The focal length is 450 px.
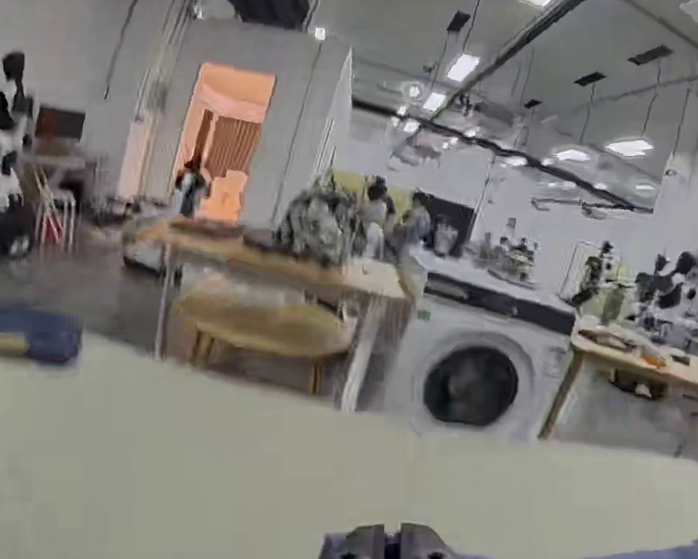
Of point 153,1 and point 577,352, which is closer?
point 577,352

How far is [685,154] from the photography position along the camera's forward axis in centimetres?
546.0

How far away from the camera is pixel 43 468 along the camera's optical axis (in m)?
0.47

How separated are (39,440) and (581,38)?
365.59 inches

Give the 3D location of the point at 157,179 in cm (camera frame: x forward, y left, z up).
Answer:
(598.8, 274.1, 146.3)

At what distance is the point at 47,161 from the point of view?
11.586ft

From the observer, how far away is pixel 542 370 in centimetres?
145.8

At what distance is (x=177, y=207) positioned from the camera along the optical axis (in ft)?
10.99

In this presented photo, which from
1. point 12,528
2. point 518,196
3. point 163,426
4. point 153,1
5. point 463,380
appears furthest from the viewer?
point 518,196

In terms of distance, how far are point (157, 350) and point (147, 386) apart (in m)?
1.02

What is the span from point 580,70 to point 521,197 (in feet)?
11.33

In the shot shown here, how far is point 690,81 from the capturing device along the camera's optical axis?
4.71 meters

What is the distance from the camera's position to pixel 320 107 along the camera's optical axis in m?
5.99

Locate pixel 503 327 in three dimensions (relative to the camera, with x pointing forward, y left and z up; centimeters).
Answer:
(141.0, -50.9, -15.2)

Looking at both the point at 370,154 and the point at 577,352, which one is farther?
the point at 370,154

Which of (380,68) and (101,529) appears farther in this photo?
(380,68)

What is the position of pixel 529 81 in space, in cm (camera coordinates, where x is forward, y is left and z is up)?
(844.0, -371.6, 430.7)

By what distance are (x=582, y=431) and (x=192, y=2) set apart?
22.581ft

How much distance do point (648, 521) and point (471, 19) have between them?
9200mm

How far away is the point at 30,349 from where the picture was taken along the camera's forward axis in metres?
0.69

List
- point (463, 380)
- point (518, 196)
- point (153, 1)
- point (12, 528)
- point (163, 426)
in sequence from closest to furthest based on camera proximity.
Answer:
point (12, 528)
point (163, 426)
point (463, 380)
point (153, 1)
point (518, 196)

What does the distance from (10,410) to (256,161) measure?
5936 mm

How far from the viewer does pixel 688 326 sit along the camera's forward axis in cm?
362.0
